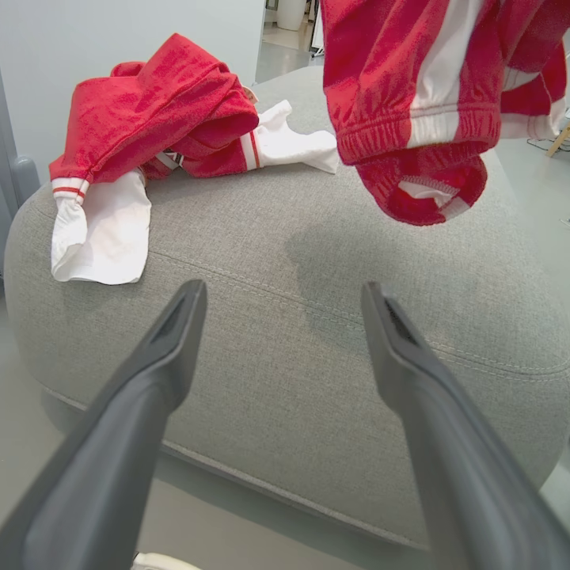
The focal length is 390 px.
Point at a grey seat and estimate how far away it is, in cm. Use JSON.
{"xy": [277, 232], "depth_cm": 33.1}
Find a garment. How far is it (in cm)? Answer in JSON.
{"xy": [446, 72], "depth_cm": 16.1}
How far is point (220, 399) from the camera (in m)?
0.328
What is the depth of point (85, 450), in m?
0.059
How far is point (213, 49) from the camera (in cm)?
103.2
